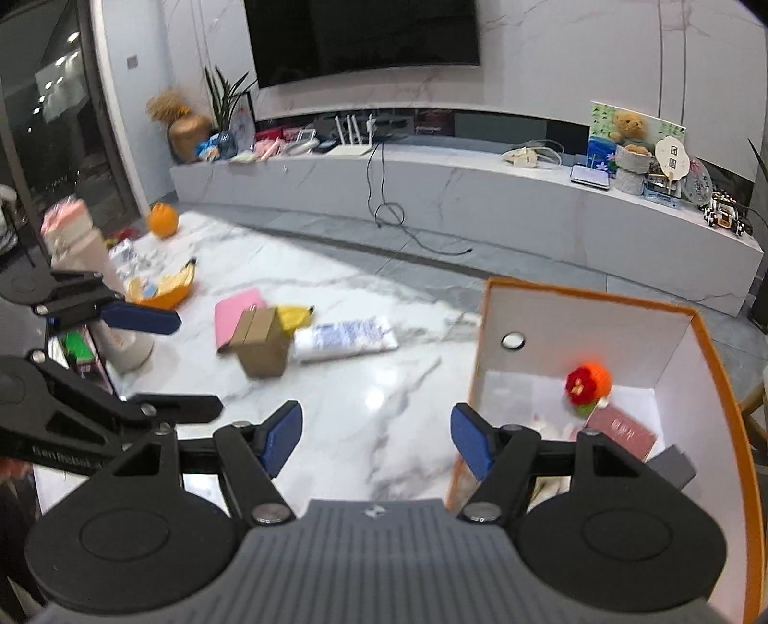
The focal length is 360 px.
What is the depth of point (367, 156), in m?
1.431
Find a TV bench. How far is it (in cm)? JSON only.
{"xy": [480, 192], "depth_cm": 125.3}
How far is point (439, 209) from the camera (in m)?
1.390
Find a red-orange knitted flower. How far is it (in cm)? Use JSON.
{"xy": [588, 382], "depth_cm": 29.0}
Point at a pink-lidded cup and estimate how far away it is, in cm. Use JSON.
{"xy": [82, 250], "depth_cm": 31.2}
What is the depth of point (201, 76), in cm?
177.9
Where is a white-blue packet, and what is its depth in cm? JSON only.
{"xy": [346, 339], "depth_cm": 40.6}
